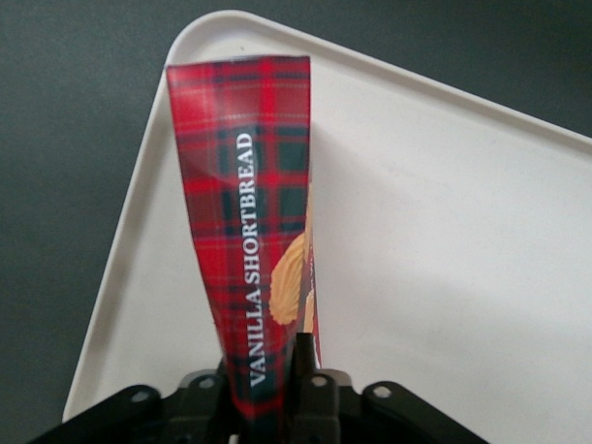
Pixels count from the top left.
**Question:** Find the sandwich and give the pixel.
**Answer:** No sandwich in view, so I can't say.

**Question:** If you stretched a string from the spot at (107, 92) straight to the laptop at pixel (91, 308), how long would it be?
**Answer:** I can't spot any laptop.

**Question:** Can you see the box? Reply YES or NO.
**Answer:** YES.

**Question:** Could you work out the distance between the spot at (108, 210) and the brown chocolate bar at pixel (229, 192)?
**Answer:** I don't see the brown chocolate bar anywhere in the frame.

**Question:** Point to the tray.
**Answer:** (449, 242)

